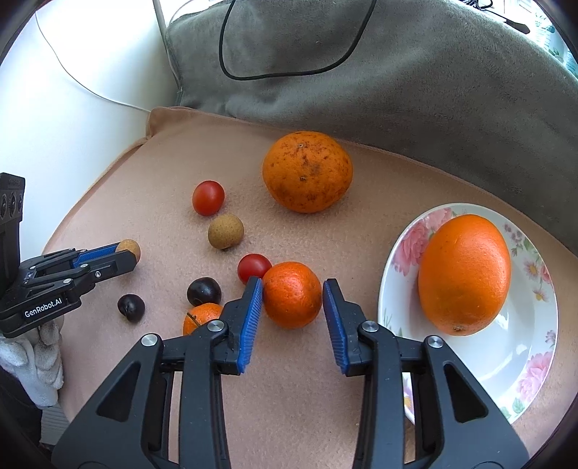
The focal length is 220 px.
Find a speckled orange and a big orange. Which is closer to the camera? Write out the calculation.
Speckled orange: at (307, 171), depth ≈ 15.6 cm
Big orange: at (464, 274), depth ≈ 8.5 cm
Comparison: 8.5 < 15.6
Closer: big orange
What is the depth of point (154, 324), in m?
0.139
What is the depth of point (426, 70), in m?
0.115
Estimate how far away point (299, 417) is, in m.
0.097
